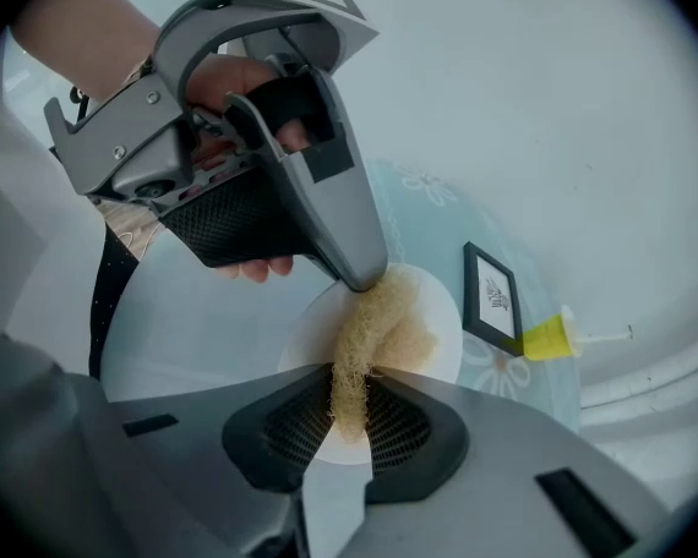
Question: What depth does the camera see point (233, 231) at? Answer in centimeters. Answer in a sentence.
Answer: Point (233, 231) appears at a camera distance of 8.9cm.

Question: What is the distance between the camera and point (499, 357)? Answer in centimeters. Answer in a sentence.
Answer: Point (499, 357) has a depth from the camera of 19.2cm.

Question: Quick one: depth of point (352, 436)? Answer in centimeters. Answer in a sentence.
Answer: From where the picture was taken, point (352, 436) is about 9.5cm away.

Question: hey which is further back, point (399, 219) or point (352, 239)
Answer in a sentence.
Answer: Of point (399, 219) and point (352, 239), the camera is farther from point (399, 219).

